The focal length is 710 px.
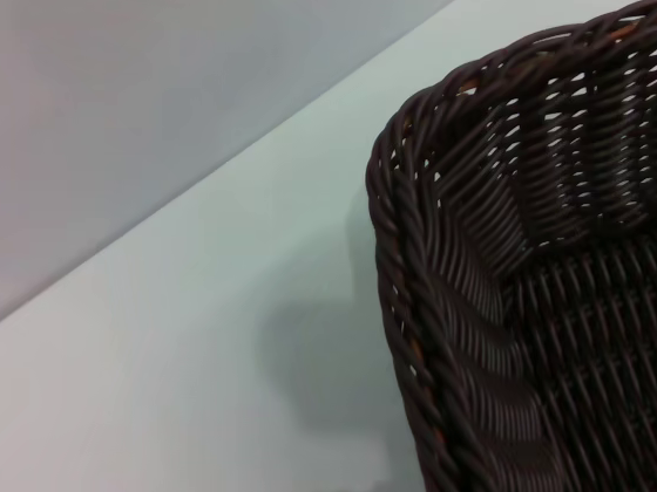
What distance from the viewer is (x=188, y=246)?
484mm

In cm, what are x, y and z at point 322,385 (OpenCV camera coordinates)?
(-0.4, 8.4, 42.8)

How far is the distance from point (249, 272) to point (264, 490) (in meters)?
0.136

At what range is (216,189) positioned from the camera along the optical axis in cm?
49.8

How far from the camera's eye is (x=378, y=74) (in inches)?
20.16

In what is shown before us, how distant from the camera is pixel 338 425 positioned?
0.417 meters

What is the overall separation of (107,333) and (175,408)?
2.86 inches

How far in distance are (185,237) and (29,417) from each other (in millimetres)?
150

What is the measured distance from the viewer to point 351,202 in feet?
1.565

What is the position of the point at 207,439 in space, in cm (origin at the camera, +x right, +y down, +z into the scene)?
(-7.2, 11.5, 42.6)

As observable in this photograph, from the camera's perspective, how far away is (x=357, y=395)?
16.63 inches

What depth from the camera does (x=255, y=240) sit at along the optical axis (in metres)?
0.476

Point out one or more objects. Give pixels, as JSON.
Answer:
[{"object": "basket", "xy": [507, 306]}]

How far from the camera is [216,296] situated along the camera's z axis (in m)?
0.464

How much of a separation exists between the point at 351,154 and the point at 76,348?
0.223m
